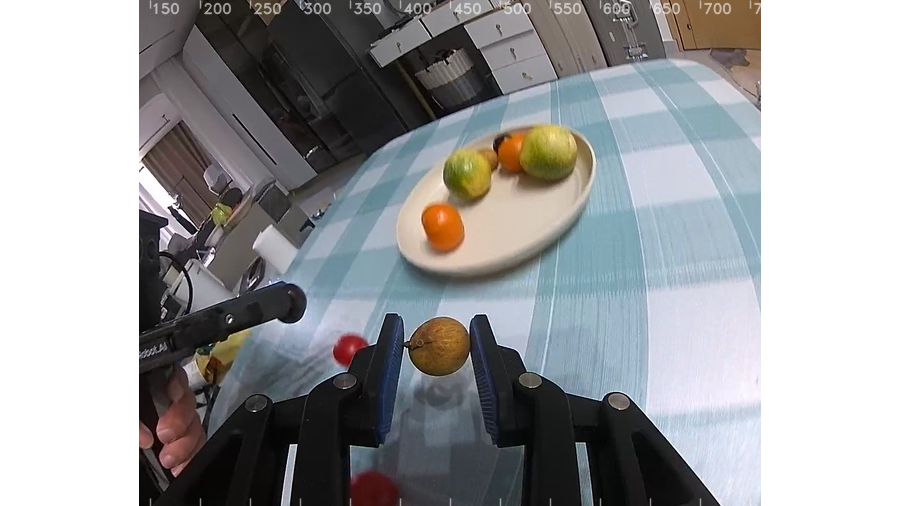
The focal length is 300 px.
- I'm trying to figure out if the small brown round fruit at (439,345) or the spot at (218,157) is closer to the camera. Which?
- That would be the small brown round fruit at (439,345).
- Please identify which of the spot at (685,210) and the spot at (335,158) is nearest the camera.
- The spot at (685,210) is closer to the camera.
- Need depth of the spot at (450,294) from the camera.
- Close to 255mm.
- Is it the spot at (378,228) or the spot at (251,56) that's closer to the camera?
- Closer: the spot at (378,228)
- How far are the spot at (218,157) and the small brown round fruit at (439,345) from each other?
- I get 3880mm.
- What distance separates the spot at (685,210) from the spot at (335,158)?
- Roughly 3025mm in a straight line.
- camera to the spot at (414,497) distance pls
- The camera is 143mm from the spot at (414,497).
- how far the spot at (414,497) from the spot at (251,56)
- Roughly 3235mm in a straight line.
